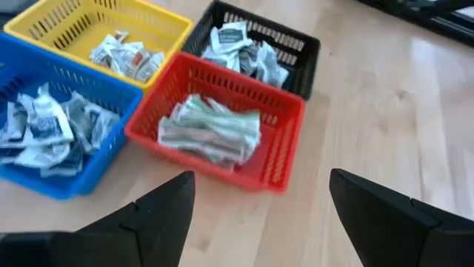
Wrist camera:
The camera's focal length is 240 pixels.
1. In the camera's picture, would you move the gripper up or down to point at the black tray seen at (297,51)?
up
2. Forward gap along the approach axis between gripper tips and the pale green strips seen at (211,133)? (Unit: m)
0.133
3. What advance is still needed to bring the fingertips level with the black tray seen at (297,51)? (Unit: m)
0.260
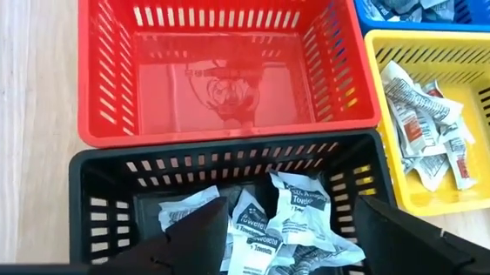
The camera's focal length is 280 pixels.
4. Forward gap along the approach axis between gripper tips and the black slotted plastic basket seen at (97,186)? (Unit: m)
0.023
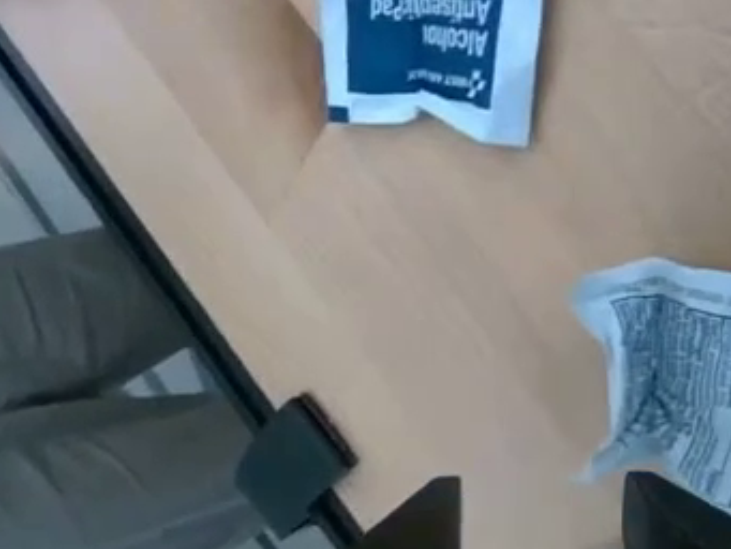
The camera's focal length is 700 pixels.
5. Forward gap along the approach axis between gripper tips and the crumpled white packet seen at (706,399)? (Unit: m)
0.010
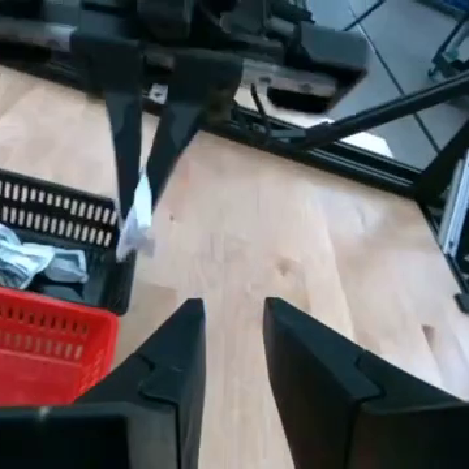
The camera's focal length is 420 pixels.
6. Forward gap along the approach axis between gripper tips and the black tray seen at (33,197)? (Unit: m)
0.243
